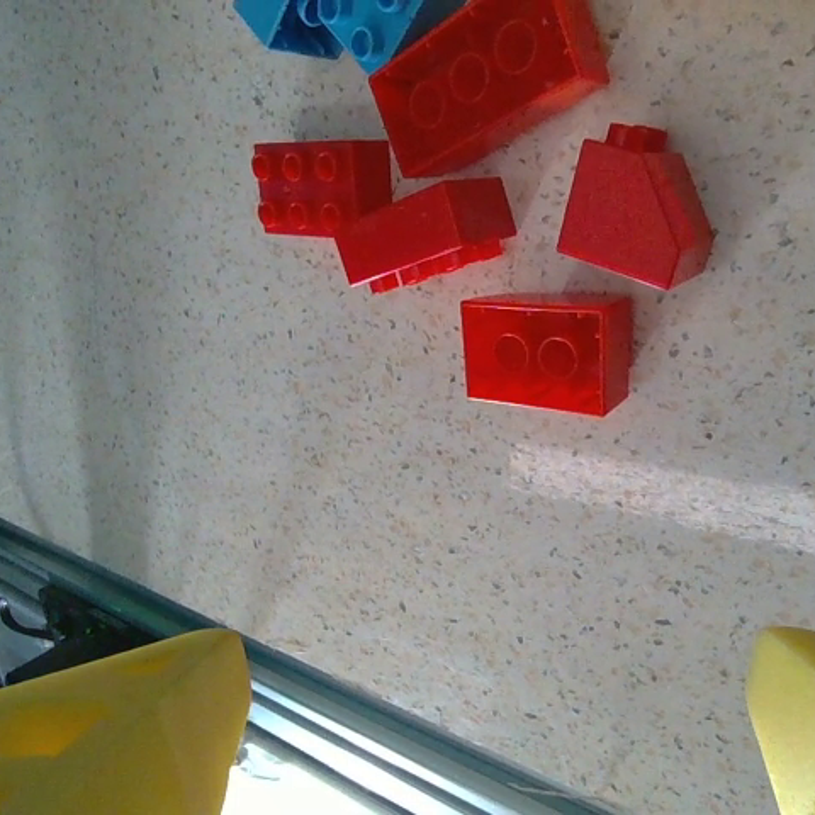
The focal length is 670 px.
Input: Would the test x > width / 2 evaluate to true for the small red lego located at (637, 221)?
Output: Yes.
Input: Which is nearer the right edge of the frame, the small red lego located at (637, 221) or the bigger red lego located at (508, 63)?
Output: The small red lego.
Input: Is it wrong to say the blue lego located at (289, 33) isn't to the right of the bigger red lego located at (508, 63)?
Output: No.
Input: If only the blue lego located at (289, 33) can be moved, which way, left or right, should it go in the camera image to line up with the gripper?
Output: Right.
